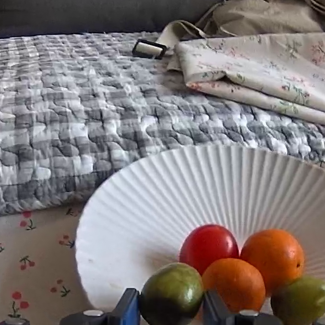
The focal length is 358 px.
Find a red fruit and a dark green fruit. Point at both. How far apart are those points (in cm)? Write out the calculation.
Red fruit: pixel (208, 241), depth ≈ 21.0 cm
Dark green fruit: pixel (172, 303), depth ≈ 13.8 cm
Gap across the image ≈ 2.8 cm
Depth gap = 21.0 - 13.8 = 7.2 cm
Straight-line distance = √(gap across the image² + depth gap²) = √(2.8² + 7.2²) = 7.7 cm
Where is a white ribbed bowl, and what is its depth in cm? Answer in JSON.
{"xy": [273, 188], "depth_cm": 27.9}
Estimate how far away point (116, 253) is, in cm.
21.0
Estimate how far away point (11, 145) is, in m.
0.271
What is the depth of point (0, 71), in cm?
40.2
